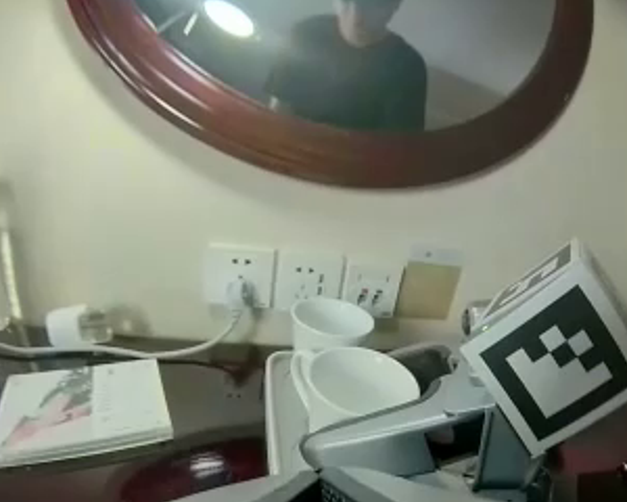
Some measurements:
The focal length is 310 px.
viewer distance to the point at 132,346 (cm):
38.6
estimated depth of the point at 567,206 (cm):
48.7
the point at 364,260 / the point at 274,195 distance (cm):
15.5
the point at 364,260 camera distance (cm):
45.3
range to the point at 274,195 (cm):
41.3
the point at 494,383 depth (cm):
11.7
the point at 473,364-the point at 193,107 closer to camera:
point at 473,364
